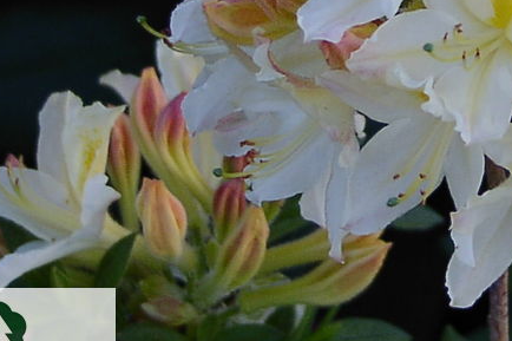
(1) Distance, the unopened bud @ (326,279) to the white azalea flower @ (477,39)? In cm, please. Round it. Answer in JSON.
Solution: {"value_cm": 10}
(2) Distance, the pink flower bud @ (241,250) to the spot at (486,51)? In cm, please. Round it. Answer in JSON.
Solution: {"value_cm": 9}
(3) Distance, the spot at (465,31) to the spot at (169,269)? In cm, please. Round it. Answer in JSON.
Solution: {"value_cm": 13}
